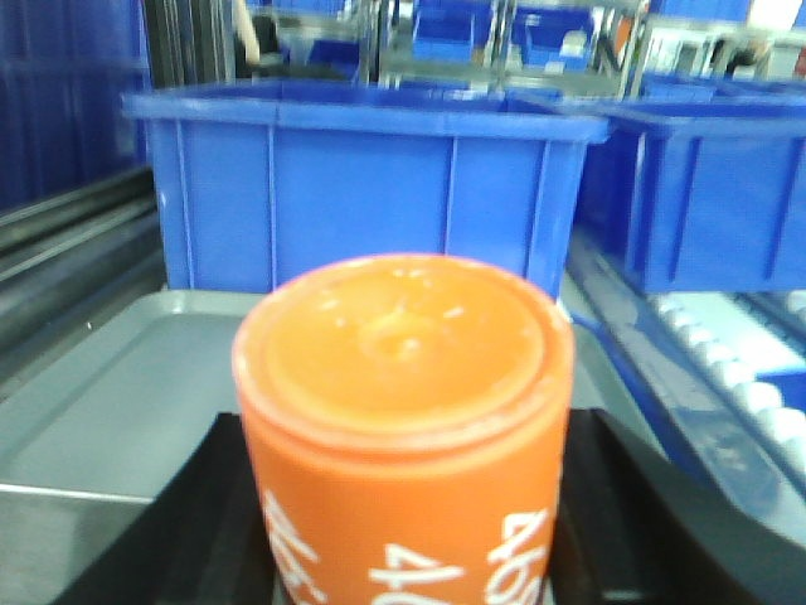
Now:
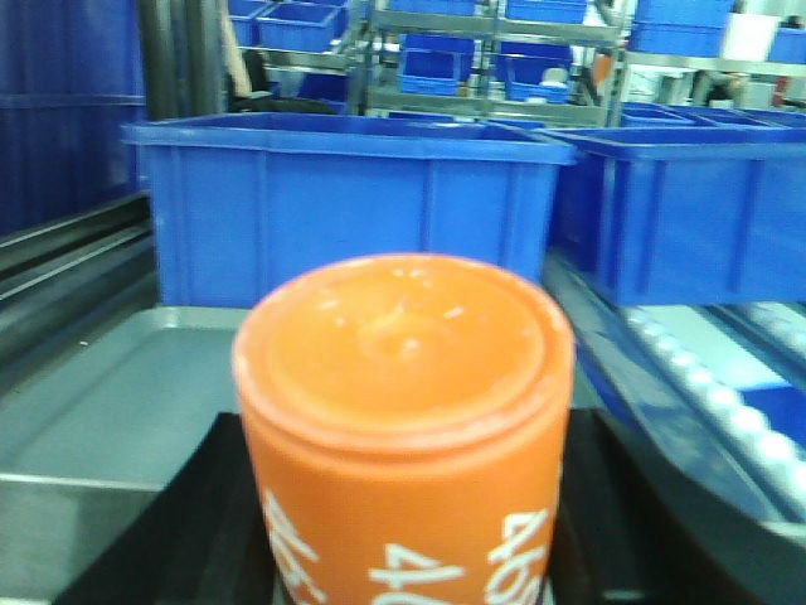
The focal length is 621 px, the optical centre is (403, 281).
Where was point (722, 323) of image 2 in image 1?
[756, 312]
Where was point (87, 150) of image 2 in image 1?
[91, 119]
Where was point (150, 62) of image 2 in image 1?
[155, 25]
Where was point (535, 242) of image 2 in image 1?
[563, 226]
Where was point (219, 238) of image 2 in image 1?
[227, 218]
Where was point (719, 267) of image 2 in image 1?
[753, 251]
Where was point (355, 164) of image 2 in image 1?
[371, 141]
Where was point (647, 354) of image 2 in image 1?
[679, 347]
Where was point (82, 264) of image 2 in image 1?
[86, 240]
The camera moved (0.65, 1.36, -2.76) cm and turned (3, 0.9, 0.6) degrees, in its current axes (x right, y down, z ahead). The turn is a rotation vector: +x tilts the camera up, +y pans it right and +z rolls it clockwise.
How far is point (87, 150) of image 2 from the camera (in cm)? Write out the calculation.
Same point in image 1: (91, 119)
Lens distortion: small
Without the rotation = (91, 119) rotated by (-3, -0.9, -0.6) degrees = (81, 155)
Parallax in x = 81 - 87 = -6 px, too small to triangulate
Depth by eye ≈ 90.1 cm
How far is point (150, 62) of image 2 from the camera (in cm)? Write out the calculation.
Same point in image 1: (155, 25)
Lens distortion: small
Without the rotation = (155, 25) rotated by (-3, -0.9, -0.6) degrees = (146, 63)
Parallax in x = 146 - 150 = -4 px, too small to triangulate
Depth by eye ≈ 95.1 cm
